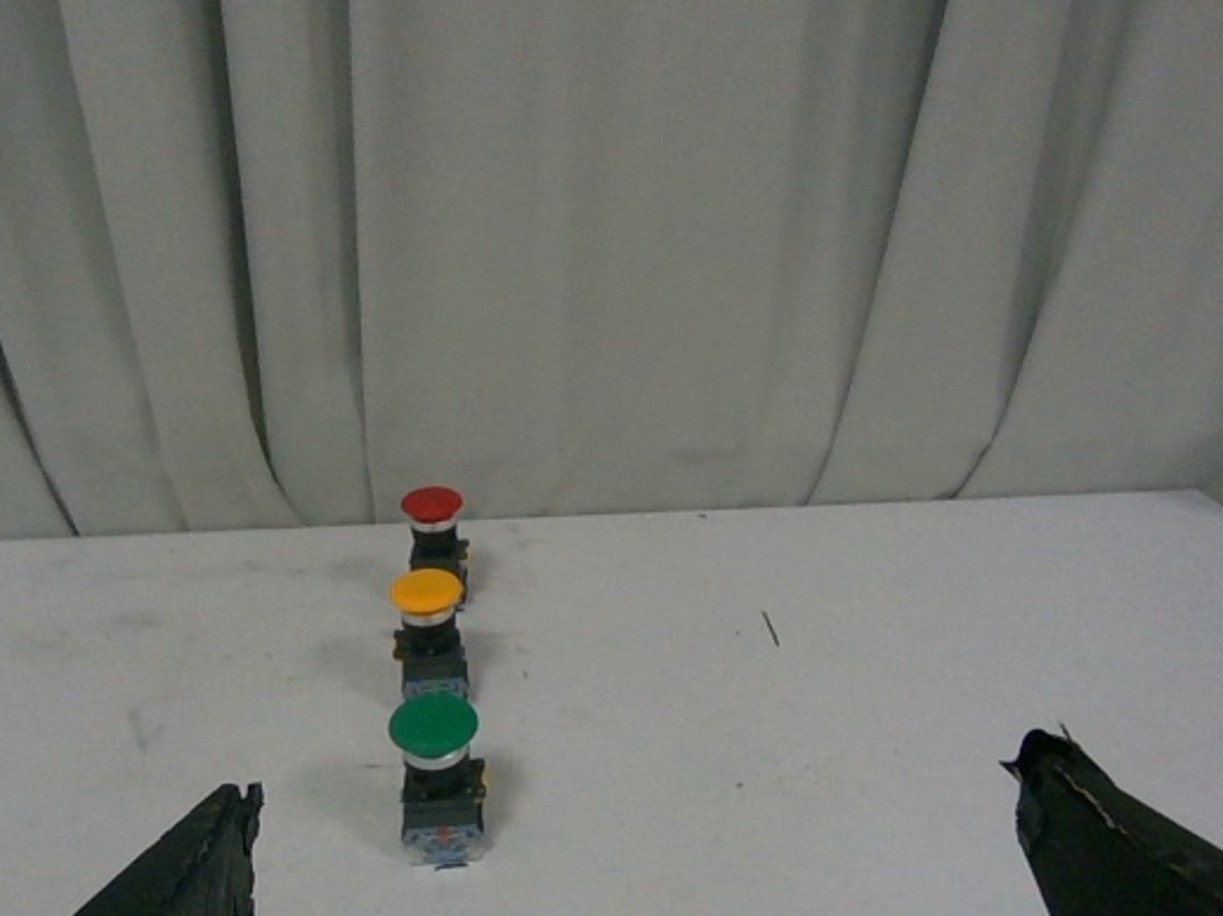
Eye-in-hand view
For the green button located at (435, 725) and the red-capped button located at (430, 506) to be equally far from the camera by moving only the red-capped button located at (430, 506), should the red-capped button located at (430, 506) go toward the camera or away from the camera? Toward the camera.
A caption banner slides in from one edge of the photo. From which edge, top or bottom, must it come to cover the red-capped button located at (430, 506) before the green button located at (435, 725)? Top.
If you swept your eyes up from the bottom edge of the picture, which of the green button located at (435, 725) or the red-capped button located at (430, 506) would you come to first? The green button.
